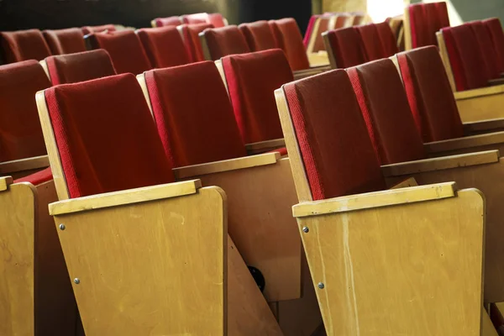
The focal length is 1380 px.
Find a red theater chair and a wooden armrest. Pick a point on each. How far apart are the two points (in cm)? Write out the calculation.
Red theater chair: at (78, 66), depth: about 492.1 cm
Wooden armrest: at (375, 199), depth: about 349.2 cm
Gap in the image plane: about 102.6 cm
Depth gap = 492.1 - 349.2 = 142.9 cm
Distance = sqrt(gap in the image plane^2 + depth gap^2) = sqrt(102.6^2 + 142.9^2) = 175.9 cm
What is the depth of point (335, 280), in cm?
358.0
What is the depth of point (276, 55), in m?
5.23
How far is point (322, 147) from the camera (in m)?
3.71
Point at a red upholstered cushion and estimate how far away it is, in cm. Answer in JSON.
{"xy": [332, 137], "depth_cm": 378.4}
